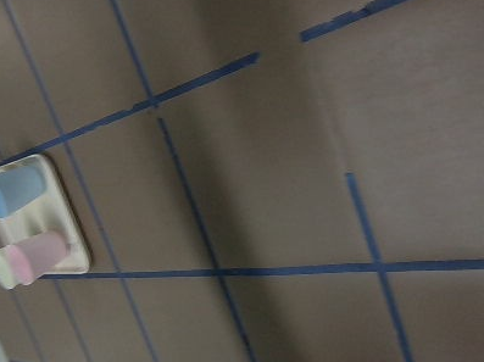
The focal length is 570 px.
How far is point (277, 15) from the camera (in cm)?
53.7
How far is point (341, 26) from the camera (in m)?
0.498
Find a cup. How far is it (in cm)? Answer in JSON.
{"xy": [11, 189], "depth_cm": 92.5}
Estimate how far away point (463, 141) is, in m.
0.466
